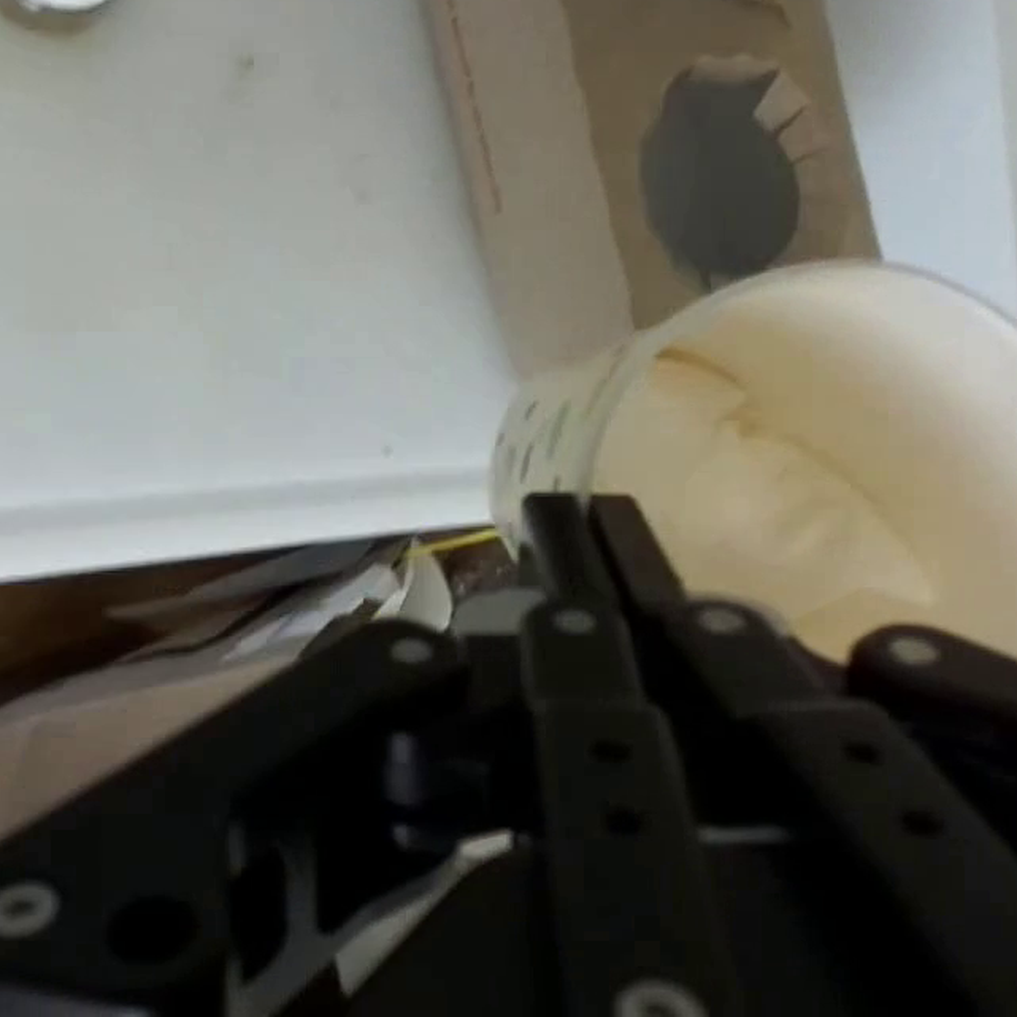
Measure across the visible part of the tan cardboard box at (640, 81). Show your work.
True size ≈ 12.2 cm
Edges: (456, 126), (829, 36)
Size in pixels = sqrt((829 - 456)^2 + (126 - 36)^2) = 384 px
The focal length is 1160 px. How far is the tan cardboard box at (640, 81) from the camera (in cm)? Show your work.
Depth = focal length * true size / size in pixels = 1160 * 12.2 / 384 = 36.9 cm
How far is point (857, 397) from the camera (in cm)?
20.6
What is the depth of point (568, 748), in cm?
9.8
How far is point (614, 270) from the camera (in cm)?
34.4
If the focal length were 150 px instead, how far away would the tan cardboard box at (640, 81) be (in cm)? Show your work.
Depth = focal length * true size / size in pixels = 150 * 12.2 / 384 = 4.8 cm
